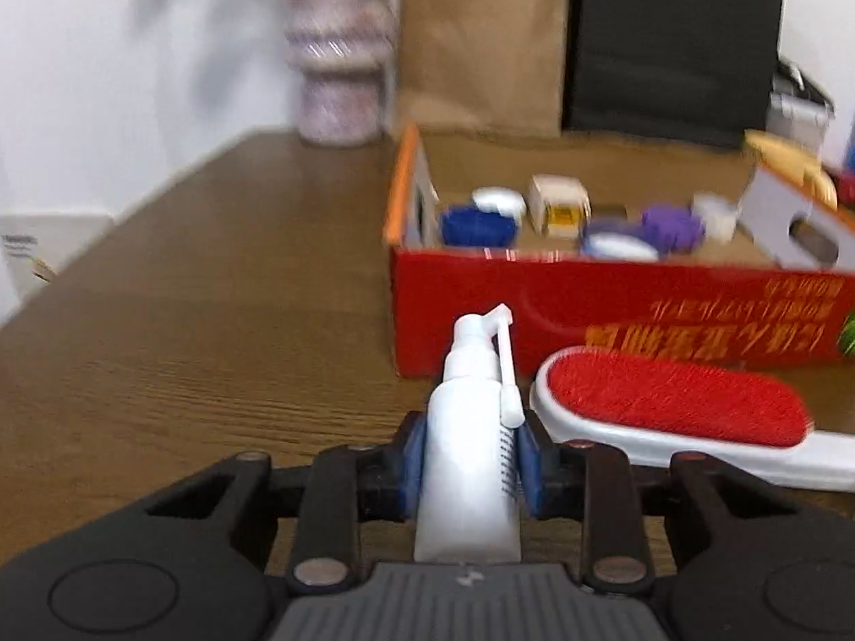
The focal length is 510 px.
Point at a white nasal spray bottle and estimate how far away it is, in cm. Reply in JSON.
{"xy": [467, 456], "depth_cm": 12.4}
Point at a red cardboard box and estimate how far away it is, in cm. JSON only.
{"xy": [646, 312], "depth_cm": 22.8}
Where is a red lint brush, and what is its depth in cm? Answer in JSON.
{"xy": [667, 404], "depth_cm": 19.5}
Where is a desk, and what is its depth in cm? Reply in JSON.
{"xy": [167, 334], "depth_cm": 25.9}
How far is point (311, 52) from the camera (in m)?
0.52
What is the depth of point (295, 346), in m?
0.26
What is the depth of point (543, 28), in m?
0.54
